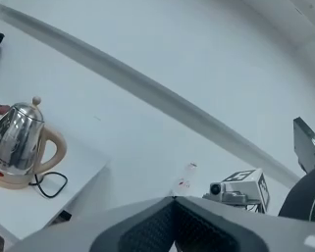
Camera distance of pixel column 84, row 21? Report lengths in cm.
116.5cm.
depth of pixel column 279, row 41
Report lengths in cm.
130.7cm.
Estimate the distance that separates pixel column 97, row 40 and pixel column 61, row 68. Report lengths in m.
0.450m.
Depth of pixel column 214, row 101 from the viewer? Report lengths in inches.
46.0in.
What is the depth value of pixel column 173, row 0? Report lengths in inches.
48.8in.
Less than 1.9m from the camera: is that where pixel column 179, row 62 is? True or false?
True.
